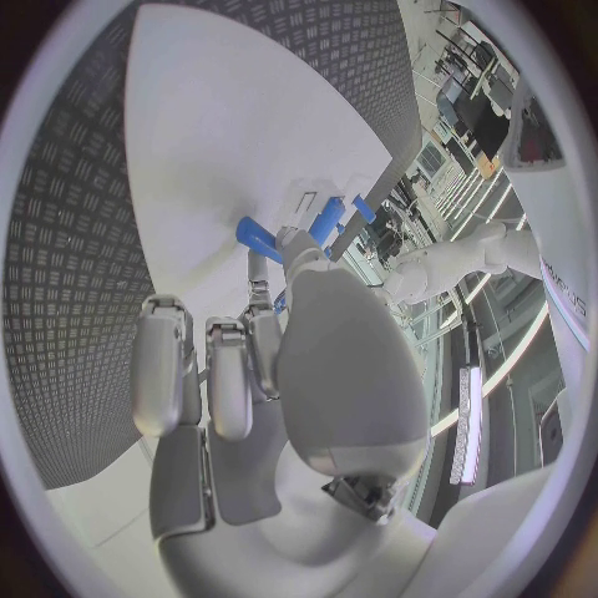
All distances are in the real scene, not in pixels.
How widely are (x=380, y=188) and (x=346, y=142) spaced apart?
1.128ft

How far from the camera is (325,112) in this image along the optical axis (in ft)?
0.292

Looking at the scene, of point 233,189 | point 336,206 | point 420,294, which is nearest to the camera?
point 233,189

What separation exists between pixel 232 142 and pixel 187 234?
5.0 centimetres

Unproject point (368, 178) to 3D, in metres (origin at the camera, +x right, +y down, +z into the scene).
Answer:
(0.129, -0.166, 0.244)

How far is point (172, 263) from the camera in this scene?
0.091 meters

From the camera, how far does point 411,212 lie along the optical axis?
0.640 m

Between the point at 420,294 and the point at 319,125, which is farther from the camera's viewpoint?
the point at 420,294

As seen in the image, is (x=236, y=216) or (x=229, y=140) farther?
(x=236, y=216)

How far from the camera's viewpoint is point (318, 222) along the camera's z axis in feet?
0.554

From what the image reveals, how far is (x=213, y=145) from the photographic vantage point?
0.061 m

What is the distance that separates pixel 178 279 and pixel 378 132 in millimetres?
256

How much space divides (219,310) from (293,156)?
0.520 feet

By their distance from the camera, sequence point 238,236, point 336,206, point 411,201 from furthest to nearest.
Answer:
point 411,201 → point 336,206 → point 238,236

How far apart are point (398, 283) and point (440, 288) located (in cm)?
12.2

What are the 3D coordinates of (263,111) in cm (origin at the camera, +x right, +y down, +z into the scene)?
(-1.5, -7.7, 6.5)

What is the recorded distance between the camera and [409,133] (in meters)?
0.239

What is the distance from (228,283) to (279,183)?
0.311 feet

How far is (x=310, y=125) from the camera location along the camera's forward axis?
0.296ft

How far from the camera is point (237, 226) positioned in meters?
0.115

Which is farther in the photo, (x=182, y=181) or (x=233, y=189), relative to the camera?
(x=233, y=189)

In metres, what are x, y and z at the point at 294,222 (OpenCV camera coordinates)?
(0.001, -0.059, 0.156)

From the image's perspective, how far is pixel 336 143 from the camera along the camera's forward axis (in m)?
0.123
